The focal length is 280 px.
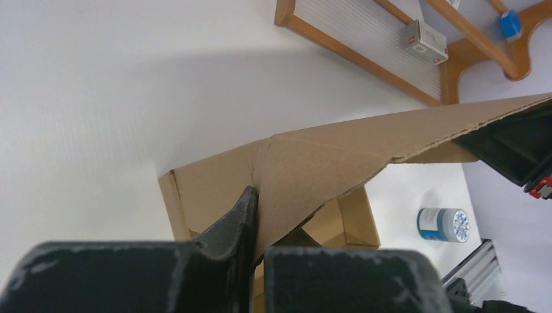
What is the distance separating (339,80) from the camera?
495mm

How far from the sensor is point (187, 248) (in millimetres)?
36

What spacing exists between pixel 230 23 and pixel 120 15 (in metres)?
0.138

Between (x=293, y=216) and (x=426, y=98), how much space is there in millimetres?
644

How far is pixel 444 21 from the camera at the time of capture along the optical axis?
0.664m

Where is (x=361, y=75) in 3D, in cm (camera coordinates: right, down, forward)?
(16.4, -15.7, 53.0)

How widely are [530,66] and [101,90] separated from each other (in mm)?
750

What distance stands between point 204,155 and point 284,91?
6.38 inches

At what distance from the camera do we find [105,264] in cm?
3.2

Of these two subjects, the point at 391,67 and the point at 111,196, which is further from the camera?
the point at 391,67

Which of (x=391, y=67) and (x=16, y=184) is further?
(x=391, y=67)

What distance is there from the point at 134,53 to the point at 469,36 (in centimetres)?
51.9

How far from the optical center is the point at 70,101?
28.1 centimetres

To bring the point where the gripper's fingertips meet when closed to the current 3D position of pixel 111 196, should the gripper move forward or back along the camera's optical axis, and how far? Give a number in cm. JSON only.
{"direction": "forward", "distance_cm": 14.0}

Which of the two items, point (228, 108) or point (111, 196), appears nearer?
point (111, 196)

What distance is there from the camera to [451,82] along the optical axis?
0.680 m

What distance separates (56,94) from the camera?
0.275 meters

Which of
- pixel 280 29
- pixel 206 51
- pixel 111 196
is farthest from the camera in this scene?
pixel 280 29

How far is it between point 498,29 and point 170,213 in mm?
692

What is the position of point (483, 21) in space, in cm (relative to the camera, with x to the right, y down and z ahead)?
(40.6, -26.6, 54.0)

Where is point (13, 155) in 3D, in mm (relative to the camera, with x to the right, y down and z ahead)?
(-238, -3, 253)

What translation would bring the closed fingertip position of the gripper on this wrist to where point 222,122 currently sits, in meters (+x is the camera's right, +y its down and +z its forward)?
(-0.062, -0.063, 0.217)

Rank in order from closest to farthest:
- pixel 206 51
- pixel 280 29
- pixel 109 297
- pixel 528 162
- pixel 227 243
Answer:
pixel 109 297 < pixel 227 243 < pixel 528 162 < pixel 206 51 < pixel 280 29

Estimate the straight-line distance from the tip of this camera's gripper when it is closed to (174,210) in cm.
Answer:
18.8

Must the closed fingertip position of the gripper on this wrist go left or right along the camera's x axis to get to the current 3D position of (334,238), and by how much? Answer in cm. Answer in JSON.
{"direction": "right", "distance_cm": 9.9}

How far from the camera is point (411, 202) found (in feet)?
1.848

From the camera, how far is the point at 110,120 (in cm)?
29.8
